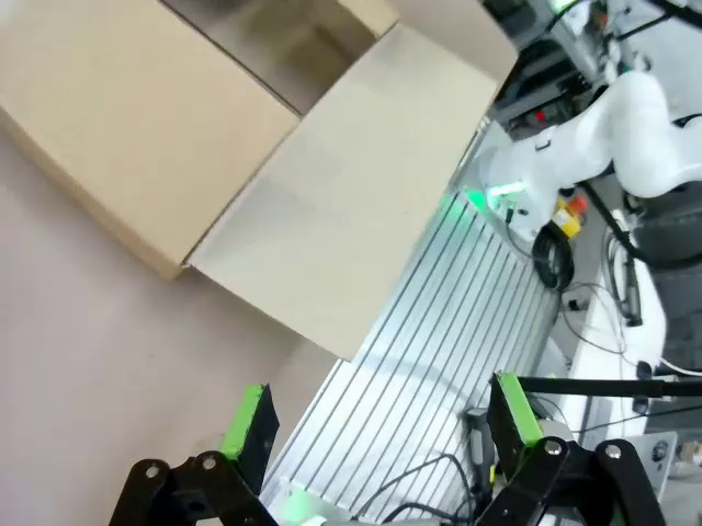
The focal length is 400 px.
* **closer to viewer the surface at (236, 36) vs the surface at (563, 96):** the surface at (236, 36)
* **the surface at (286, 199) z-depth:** 291 millimeters
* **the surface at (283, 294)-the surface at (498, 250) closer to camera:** the surface at (283, 294)
